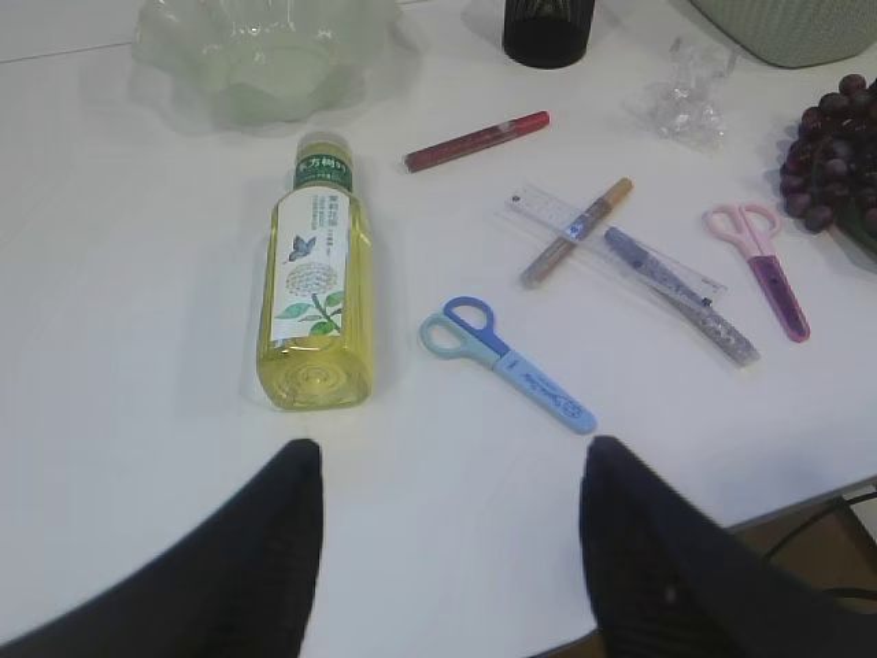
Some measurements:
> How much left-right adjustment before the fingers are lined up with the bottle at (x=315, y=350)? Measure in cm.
left: 6.8
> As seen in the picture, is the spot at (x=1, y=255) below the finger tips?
no
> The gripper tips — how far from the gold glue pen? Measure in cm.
39.2
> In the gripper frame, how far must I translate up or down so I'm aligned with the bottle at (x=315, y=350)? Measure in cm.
down: 7.4
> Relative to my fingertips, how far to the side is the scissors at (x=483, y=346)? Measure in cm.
right: 2.3
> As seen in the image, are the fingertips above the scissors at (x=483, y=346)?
no
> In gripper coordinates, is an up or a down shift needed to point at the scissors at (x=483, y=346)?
down
